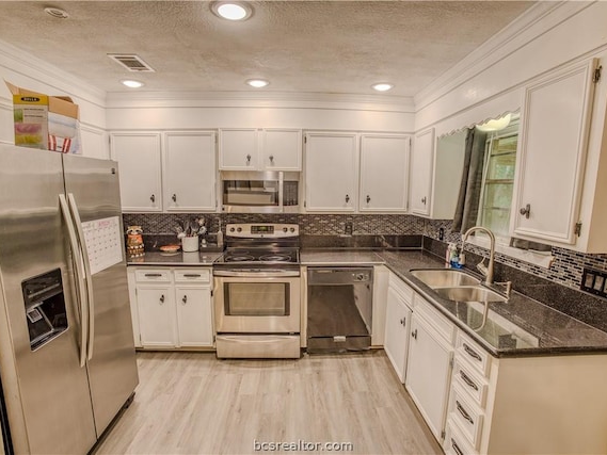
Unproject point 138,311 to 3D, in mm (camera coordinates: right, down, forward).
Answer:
(-1533, 780, 2779)

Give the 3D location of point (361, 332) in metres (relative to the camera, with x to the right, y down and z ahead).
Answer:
(0.55, 1.01, 2.86)

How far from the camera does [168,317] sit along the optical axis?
9.14ft

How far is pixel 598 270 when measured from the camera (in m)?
1.47

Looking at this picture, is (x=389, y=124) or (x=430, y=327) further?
(x=389, y=124)

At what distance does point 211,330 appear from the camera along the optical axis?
281 centimetres

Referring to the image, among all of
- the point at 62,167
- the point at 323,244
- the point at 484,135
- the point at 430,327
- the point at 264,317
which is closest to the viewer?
the point at 62,167

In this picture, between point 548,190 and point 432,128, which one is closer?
point 548,190

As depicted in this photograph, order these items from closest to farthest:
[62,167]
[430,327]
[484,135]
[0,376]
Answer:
[0,376], [62,167], [430,327], [484,135]

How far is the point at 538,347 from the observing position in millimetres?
1280

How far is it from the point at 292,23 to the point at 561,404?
2280 mm

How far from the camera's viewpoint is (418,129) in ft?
9.59

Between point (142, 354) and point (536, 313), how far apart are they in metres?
3.17

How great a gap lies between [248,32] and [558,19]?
1.55m

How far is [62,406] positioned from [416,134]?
130 inches

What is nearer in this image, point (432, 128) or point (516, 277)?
point (516, 277)

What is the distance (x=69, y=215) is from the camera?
59.3 inches

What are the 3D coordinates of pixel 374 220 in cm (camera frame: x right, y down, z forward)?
(79, -8, 331)

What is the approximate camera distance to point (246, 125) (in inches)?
115

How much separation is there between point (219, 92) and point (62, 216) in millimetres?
1902

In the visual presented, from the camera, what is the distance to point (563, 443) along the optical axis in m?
1.36

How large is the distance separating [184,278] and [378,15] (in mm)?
2453

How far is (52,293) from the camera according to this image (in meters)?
1.44
